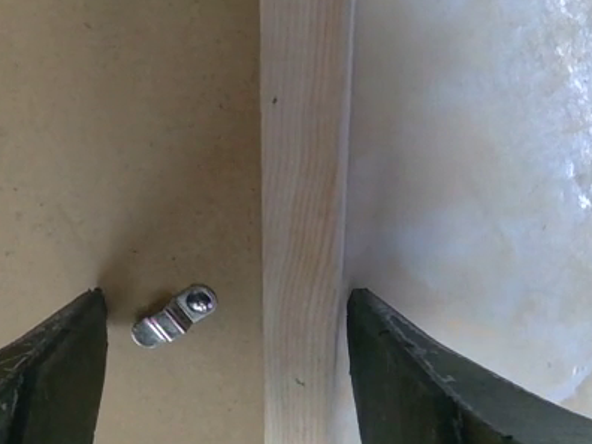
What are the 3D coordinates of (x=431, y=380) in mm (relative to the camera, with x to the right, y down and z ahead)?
(19, 22, 94)

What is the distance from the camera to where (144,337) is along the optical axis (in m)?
0.160

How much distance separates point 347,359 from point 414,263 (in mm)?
31

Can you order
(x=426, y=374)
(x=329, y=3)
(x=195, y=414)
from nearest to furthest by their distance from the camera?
(x=426, y=374) < (x=329, y=3) < (x=195, y=414)

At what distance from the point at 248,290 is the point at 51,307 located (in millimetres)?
52

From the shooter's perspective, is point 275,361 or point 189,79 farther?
point 275,361

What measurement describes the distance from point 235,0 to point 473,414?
8.8 cm

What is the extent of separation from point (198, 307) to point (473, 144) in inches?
2.87

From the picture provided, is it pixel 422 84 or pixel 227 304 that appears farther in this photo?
pixel 227 304

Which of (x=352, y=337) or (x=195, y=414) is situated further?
(x=195, y=414)

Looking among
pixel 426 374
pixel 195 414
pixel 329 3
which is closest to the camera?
pixel 426 374

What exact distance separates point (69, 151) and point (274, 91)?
0.160ft

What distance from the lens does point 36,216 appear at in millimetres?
150

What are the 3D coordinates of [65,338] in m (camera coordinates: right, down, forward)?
(-0.039, 0.020, 0.107)

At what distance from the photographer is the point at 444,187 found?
0.455ft

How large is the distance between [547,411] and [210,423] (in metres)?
0.108

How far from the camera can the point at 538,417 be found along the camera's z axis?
0.264 ft

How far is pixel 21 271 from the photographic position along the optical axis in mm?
156

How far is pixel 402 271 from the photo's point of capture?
14.8cm

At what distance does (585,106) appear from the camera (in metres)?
0.129

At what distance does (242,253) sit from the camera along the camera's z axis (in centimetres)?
14.9

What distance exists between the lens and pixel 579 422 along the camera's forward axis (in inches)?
3.17

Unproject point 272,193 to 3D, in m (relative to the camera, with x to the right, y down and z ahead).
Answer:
(-0.005, -0.006, 0.142)
